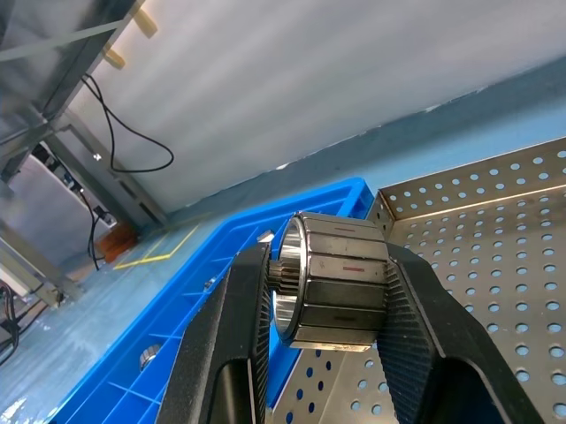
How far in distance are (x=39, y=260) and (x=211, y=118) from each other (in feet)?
1.78

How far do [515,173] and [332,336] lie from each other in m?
0.28

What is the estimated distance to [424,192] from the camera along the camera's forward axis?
0.34 metres

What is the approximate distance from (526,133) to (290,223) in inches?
14.13

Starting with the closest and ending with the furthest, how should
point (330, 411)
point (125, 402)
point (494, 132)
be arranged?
point (330, 411) → point (125, 402) → point (494, 132)

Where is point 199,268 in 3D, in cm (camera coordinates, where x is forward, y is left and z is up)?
(43.7, 9.9, -7.0)

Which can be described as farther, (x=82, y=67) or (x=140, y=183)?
(x=140, y=183)

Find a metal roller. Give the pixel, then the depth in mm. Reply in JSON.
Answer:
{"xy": [336, 281], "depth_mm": 80}

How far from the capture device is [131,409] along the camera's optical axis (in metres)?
0.30

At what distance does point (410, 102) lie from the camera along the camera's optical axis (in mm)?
545

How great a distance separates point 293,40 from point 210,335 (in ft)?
1.91

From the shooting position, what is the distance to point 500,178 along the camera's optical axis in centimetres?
30.0

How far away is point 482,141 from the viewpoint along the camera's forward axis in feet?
1.26

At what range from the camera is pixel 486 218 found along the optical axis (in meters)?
0.30

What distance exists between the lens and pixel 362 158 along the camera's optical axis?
1.768ft

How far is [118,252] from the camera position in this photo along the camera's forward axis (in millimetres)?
1019

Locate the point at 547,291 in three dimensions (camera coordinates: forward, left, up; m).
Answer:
(0.222, -0.172, -0.051)

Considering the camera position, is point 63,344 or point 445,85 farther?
point 63,344
